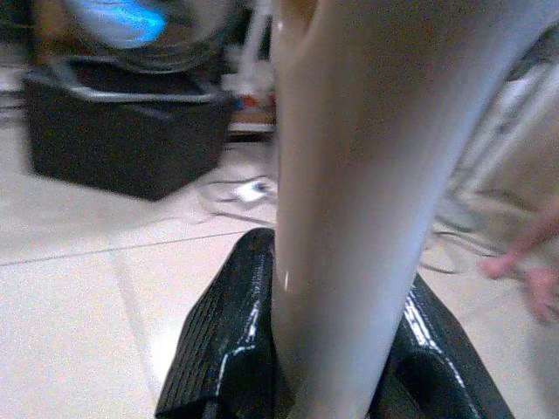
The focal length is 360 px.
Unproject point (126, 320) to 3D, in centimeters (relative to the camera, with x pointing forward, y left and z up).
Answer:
(77.9, 34.2, -24.2)

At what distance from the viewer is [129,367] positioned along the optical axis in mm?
718

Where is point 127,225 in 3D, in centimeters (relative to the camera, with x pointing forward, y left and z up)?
(94.8, 41.3, -4.0)

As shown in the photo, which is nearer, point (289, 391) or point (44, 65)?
point (289, 391)

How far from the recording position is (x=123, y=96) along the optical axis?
0.872m

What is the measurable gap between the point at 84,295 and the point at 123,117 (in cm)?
43.4

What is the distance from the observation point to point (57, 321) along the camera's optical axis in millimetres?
730

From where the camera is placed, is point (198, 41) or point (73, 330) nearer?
point (73, 330)

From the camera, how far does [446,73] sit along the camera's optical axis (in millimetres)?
39

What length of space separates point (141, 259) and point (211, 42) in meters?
0.603

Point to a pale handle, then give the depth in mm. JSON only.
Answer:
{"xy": [349, 175], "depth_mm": 47}

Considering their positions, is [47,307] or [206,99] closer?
[47,307]

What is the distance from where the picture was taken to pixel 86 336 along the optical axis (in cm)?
73.0

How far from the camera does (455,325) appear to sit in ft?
0.213

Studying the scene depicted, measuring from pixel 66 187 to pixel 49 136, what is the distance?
14.5cm

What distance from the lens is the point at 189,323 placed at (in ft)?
0.206

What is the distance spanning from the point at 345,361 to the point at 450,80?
0.142ft

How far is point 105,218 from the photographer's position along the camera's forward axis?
0.940 meters
